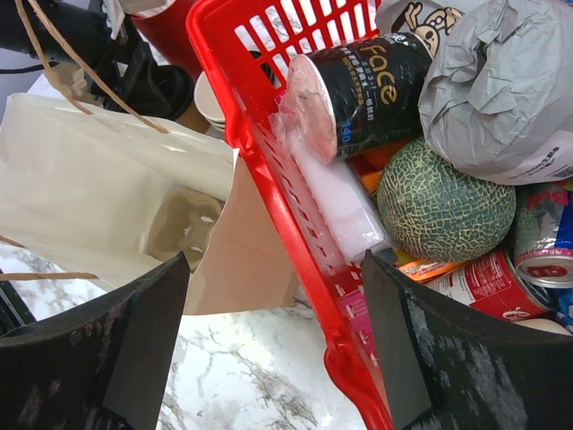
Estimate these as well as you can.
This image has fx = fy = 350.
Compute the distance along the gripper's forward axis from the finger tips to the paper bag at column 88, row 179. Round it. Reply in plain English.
About 7 in along the axis.
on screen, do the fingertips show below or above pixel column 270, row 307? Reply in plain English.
In the picture, the fingertips are above pixel column 270, row 307.
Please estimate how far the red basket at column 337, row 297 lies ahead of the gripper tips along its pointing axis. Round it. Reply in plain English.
Approximately 1 in.
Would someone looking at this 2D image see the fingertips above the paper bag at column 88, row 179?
No.
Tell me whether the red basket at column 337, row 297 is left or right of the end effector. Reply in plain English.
Hmm, right.
